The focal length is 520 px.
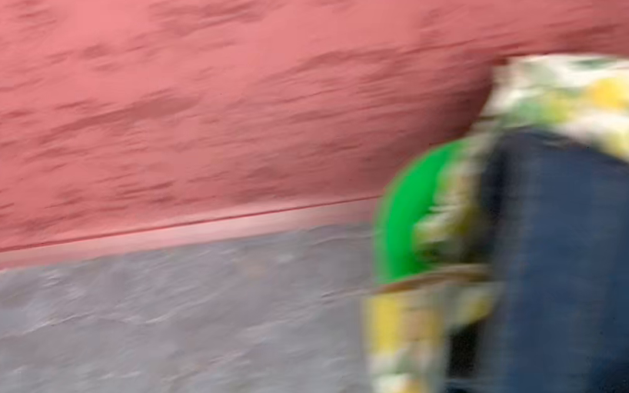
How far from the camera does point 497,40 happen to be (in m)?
0.332

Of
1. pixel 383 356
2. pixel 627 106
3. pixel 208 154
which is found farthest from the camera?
pixel 208 154

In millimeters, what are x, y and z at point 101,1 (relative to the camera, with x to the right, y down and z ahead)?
(-120, -102, 274)

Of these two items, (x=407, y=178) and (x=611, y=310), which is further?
(x=407, y=178)

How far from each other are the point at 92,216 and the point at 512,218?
0.343 meters

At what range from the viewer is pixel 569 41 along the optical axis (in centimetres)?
34.1

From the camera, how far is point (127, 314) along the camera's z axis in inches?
15.56

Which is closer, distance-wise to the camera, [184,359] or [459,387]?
[459,387]

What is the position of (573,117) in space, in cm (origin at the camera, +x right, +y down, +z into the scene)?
(13.3, -3.9, 29.6)

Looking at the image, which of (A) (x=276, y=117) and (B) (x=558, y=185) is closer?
(B) (x=558, y=185)

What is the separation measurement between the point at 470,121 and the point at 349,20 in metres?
0.128

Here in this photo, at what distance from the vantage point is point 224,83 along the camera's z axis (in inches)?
13.00

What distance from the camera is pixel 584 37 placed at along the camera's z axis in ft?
1.113

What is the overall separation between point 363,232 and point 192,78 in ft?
0.573

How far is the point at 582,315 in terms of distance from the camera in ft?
0.742

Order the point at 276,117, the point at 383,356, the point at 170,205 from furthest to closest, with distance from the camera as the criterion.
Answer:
the point at 170,205 > the point at 276,117 > the point at 383,356

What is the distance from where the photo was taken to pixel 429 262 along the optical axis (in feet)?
1.005

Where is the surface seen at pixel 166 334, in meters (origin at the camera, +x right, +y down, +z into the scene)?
(-0.114, 0.098, 0.382)

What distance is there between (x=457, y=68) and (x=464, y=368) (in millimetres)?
183

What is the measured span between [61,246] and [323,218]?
0.766 feet

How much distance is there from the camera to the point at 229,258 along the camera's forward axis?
1.356 feet

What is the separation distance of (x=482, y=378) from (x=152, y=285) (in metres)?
0.270

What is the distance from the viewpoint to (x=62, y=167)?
1.244 feet
